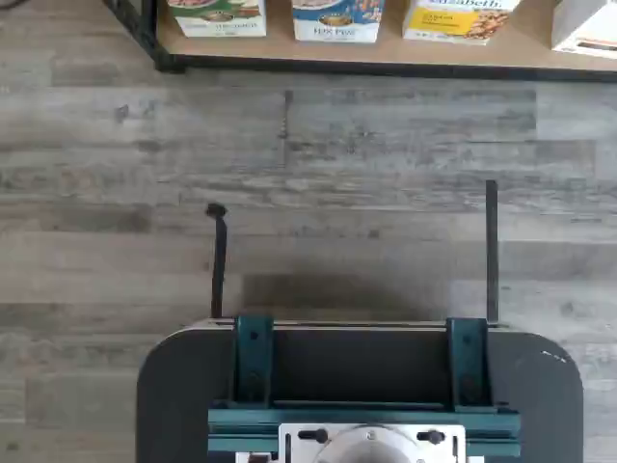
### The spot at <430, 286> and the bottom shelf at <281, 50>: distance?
45.6 centimeters

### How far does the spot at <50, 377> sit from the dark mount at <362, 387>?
60.6 centimeters

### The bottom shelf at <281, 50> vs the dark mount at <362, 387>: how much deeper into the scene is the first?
25.2 centimeters

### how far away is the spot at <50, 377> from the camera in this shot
99.5 centimeters

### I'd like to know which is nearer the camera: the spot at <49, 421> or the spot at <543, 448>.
the spot at <543, 448>

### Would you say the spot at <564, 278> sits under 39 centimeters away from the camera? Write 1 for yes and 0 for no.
0

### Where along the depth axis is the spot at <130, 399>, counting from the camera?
99.3 centimeters

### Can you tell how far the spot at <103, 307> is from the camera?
99.6 centimeters

